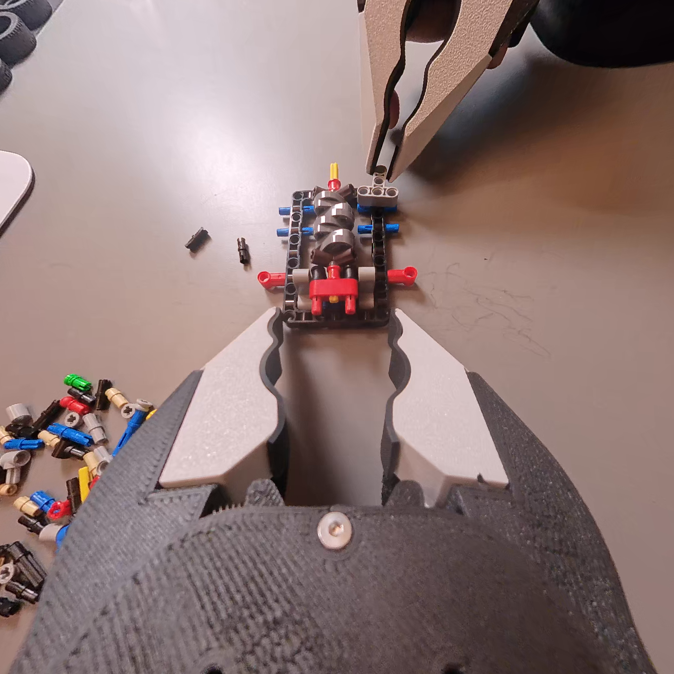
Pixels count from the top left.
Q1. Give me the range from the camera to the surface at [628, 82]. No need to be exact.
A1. Looks like 8 in.

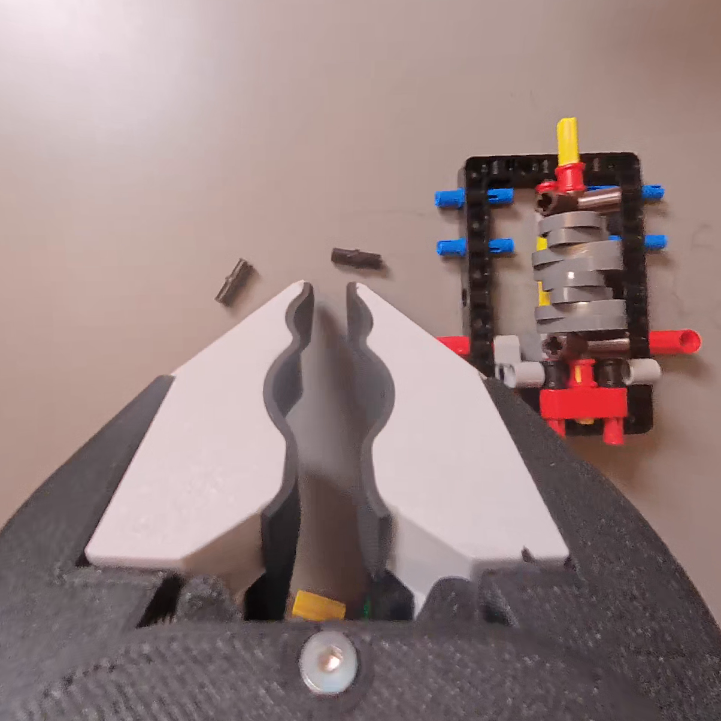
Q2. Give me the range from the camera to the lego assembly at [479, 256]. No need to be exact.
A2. Looks like 6 in.

